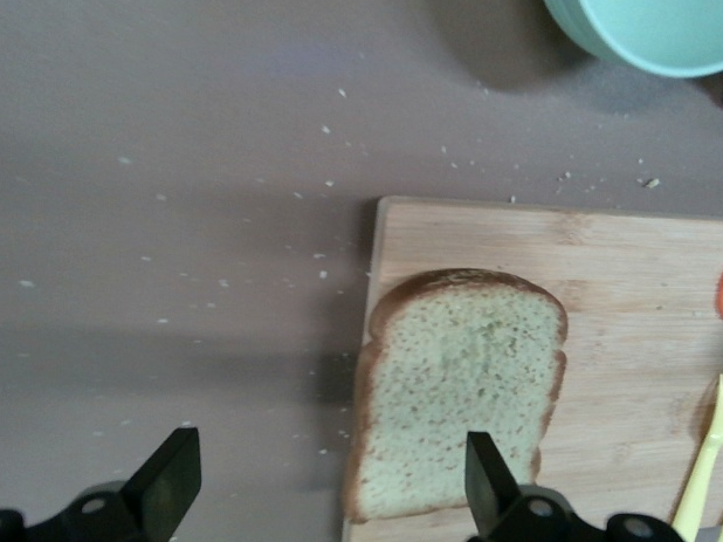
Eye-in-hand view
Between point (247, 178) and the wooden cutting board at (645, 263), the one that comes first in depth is point (247, 178).
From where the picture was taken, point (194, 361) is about 22.8 centimetres away.
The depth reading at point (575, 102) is 21.8 centimetres.
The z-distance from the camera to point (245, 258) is 21.5 centimetres.
